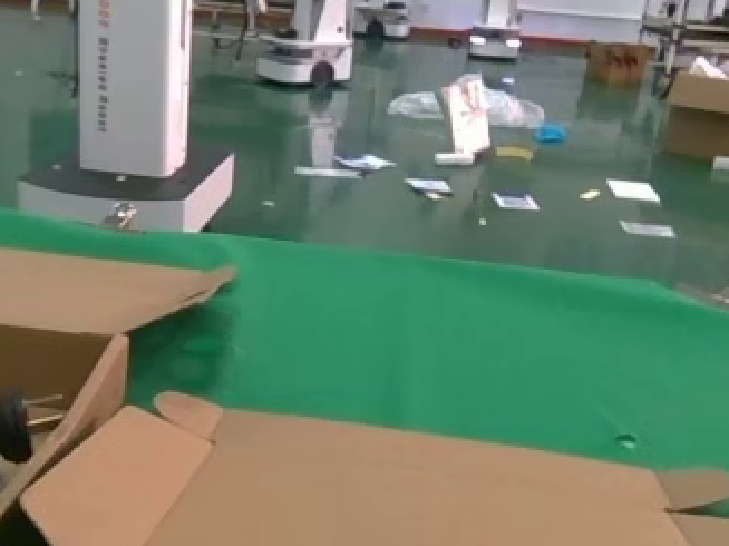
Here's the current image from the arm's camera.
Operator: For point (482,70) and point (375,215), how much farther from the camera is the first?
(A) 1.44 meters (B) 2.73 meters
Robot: B
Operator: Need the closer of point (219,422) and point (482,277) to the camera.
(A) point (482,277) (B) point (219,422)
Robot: B
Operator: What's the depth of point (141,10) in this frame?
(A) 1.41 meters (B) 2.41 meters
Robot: B
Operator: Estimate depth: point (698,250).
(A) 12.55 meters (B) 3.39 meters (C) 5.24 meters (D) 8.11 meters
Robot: B
